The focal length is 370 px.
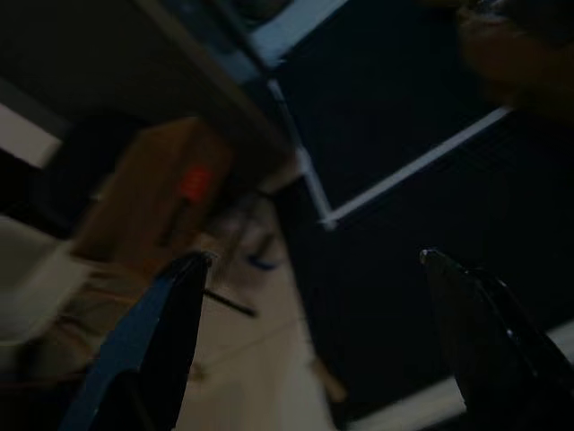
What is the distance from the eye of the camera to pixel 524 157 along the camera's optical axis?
2.978 ft

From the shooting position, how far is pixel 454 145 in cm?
102.6

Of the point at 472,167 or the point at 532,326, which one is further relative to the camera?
the point at 472,167

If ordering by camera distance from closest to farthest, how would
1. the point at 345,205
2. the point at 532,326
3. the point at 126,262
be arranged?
the point at 532,326 < the point at 126,262 < the point at 345,205

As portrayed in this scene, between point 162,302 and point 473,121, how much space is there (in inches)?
44.41

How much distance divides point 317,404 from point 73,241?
30.13 inches

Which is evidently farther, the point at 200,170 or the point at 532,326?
the point at 200,170

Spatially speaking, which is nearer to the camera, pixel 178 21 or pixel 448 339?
pixel 448 339

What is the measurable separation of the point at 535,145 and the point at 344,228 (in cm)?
53.6

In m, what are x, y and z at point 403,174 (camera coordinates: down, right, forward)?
(-0.115, 0.330, 1.080)

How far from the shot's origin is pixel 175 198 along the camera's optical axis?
893 millimetres

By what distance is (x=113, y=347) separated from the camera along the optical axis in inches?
2.75

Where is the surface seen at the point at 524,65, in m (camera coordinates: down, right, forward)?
(-0.346, 0.545, 0.854)

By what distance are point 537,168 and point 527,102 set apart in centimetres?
19.5

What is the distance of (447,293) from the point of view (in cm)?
9.7

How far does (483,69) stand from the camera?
0.944 metres

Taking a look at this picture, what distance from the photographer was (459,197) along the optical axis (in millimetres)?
947

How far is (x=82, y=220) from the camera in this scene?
3.435 feet

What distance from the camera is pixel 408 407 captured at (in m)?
0.803

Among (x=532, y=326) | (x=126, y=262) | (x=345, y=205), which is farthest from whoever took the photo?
(x=345, y=205)

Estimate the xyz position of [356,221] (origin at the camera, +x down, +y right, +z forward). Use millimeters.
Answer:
(23, 195, 1098)

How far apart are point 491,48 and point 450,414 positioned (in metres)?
0.833

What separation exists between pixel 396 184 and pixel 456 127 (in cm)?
23.3
